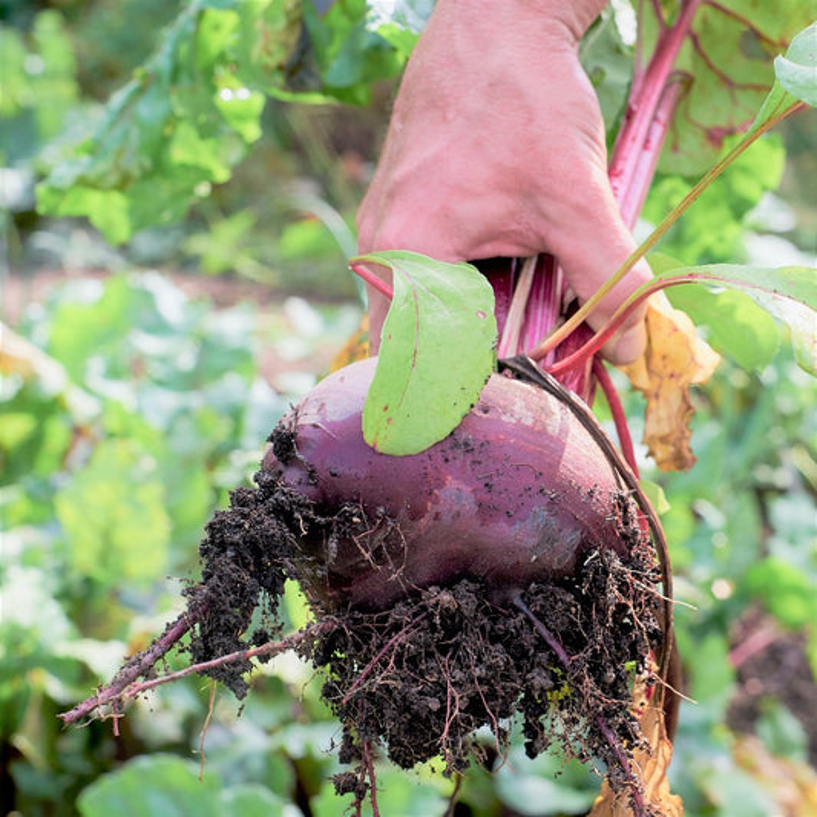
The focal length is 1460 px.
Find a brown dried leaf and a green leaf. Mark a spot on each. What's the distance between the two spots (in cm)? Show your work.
Brown dried leaf: pixel (670, 382), depth ≈ 59.9 cm
Green leaf: pixel (428, 351), depth ≈ 47.0 cm
Difference across the image ≈ 10.2 cm
Depth difference = 59.9 − 47.0 = 12.9 cm
Straight-line distance = √(difference across the image² + depth difference²) = √(10.2² + 12.9²) = 16.4 cm
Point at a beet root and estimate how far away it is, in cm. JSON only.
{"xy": [449, 494], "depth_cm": 49.6}
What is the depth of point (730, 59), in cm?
67.8
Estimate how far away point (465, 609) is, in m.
0.491
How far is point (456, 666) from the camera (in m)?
0.494
